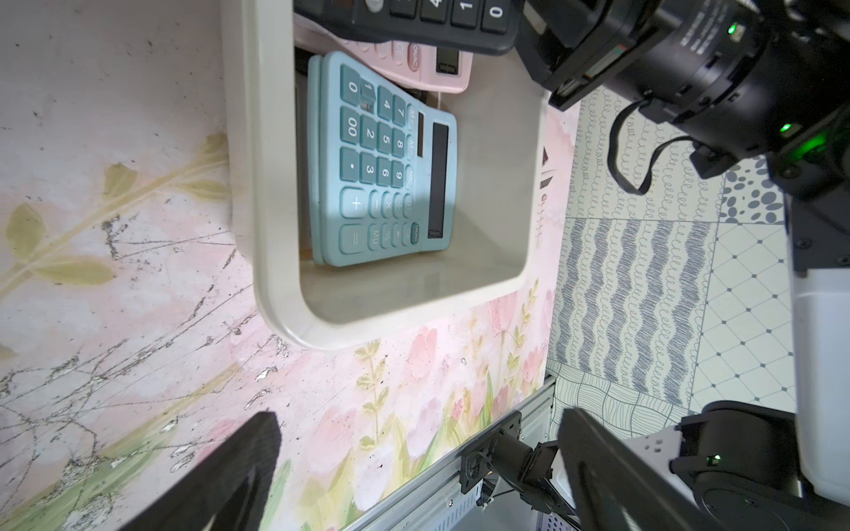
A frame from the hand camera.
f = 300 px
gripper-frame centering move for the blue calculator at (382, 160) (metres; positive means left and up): 0.026, 0.051
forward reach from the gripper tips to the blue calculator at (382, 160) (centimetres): 15.4
